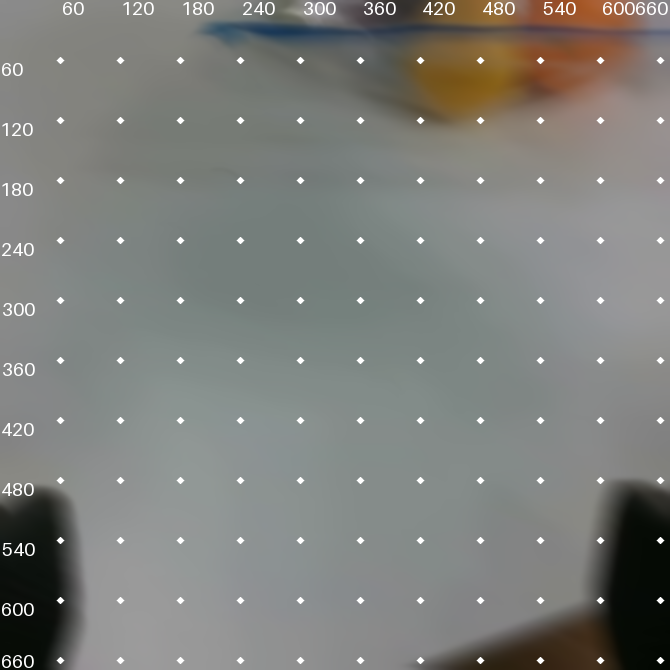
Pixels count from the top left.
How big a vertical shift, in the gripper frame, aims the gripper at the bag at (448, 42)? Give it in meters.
0.043 m up
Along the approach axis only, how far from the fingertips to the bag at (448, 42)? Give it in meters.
0.392 m
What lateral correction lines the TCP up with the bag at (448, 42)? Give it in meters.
0.072 m right
